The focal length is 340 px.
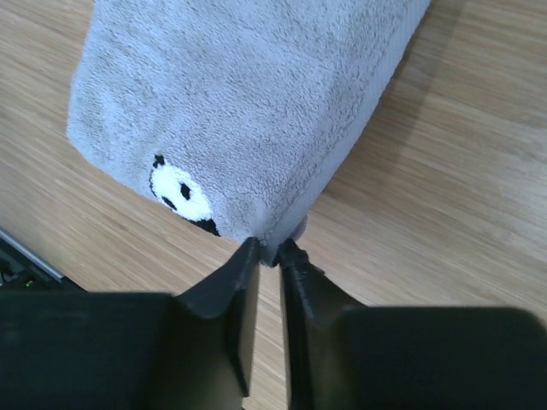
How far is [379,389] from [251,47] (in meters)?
0.139

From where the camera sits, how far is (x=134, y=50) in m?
0.158

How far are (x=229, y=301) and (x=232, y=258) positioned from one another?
0.038 metres

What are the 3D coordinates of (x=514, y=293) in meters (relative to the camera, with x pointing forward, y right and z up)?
(0.145, 0.105, -0.039)

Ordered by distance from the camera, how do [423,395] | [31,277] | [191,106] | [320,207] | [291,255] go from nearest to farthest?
[423,395]
[291,255]
[191,106]
[320,207]
[31,277]

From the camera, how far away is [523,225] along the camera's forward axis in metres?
0.134

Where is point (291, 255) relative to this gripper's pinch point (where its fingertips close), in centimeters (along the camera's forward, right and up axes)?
(-3.2, 0.8, 0.0)

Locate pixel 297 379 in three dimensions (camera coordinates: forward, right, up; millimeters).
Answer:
(70, 5, -37)

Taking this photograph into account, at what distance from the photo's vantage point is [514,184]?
0.130 metres

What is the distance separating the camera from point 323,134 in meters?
0.132

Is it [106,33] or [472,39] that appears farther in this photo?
[106,33]

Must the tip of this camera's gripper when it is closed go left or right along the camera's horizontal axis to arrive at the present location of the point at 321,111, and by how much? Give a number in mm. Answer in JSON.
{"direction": "right", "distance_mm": 21}

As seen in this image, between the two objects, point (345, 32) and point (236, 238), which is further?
point (236, 238)

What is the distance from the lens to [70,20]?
210 mm

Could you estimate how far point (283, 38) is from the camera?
13.4 centimetres

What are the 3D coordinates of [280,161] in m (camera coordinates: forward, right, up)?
(0.138, 0.002, 0.018)

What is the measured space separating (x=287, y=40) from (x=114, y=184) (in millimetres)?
180

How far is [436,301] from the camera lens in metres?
0.164

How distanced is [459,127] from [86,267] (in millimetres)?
334

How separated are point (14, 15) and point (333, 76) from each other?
0.246 meters

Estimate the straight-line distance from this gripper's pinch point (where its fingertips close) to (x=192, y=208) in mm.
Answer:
40

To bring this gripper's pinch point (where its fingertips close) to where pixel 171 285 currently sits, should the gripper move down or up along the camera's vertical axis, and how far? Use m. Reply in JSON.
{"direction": "down", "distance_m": 0.047}

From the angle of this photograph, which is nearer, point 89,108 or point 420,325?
point 420,325

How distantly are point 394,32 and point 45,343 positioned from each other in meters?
0.134

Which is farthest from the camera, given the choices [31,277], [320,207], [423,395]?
[31,277]

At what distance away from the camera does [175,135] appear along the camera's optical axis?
0.505 ft

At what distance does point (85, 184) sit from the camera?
27.1 cm
